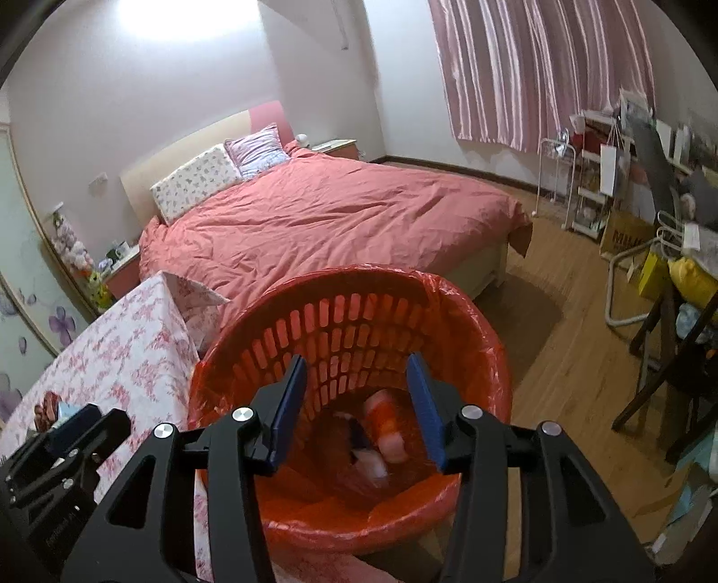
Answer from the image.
farther from camera: the red bag at column 355, row 314 than pixel column 571, row 202? True or false?
Answer:
false
Where in the image can you see a red duvet?
Answer:
column 337, row 211
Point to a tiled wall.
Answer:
tiled wall not found
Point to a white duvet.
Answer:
can't see any white duvet
